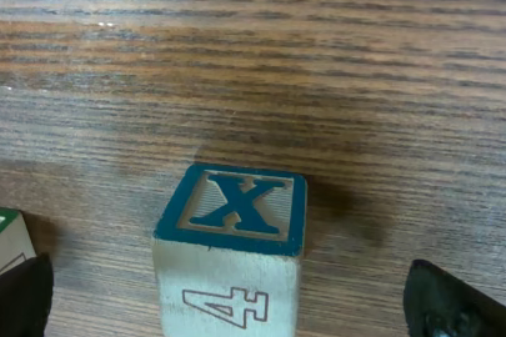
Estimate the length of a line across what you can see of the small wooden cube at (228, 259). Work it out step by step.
True size ≈ 2.9 cm
Opposite edges: (153, 253), (299, 265)
Size in pixels = √((299 - 153)² + (265 - 253)²) = 146 px
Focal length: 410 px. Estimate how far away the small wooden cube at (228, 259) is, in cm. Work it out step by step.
Distance = focal length · true size / size in pixels = 410 · 2.9 / 146 = 8.1 cm
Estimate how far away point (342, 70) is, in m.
0.086
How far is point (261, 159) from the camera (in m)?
0.099
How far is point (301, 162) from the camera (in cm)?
9.7
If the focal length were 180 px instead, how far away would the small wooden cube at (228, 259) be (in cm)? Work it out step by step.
Distance = focal length · true size / size in pixels = 180 · 2.9 / 146 = 3.6 cm
